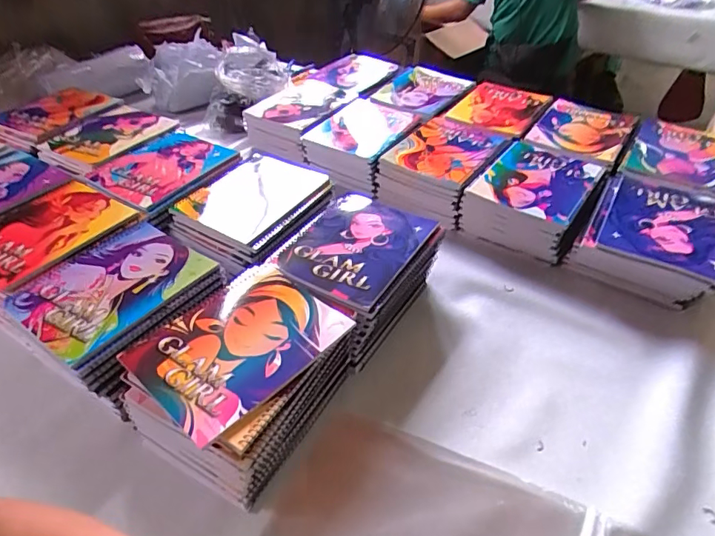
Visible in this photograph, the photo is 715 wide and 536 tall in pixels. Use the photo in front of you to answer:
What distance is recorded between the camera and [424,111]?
0.968 metres

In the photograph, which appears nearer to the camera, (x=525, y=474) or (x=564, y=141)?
(x=525, y=474)

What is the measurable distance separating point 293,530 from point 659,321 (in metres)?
0.536

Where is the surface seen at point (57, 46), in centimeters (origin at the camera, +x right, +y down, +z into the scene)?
(-75.9, -56.2, 115.4)

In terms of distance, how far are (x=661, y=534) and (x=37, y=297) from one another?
2.209ft

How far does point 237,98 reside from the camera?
98.2 centimetres

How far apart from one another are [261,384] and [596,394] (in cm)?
38.5

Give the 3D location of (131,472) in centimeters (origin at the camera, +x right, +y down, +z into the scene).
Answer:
(-23.1, 20.9, 47.2)

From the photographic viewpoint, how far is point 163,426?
448mm

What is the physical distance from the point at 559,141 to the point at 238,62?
67.5 centimetres

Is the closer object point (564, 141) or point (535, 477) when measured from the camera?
point (535, 477)

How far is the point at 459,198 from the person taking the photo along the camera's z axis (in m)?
0.768

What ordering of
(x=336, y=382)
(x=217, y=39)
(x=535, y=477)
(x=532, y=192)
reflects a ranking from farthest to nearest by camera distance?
(x=217, y=39) → (x=532, y=192) → (x=336, y=382) → (x=535, y=477)

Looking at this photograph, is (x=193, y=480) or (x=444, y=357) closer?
(x=193, y=480)

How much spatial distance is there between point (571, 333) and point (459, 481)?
0.272 meters

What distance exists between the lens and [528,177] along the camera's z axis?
0.777m

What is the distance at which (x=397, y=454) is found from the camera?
50.3cm

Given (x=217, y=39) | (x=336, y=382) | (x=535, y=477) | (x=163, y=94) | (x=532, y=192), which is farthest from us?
(x=217, y=39)

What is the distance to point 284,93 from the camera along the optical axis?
3.312 feet

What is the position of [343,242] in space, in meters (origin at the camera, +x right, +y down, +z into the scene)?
(-0.019, -0.033, 0.618)

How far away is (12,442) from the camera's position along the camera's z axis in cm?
49.6

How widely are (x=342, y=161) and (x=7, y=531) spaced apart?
0.700 metres

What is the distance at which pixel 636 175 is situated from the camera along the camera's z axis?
0.780 metres
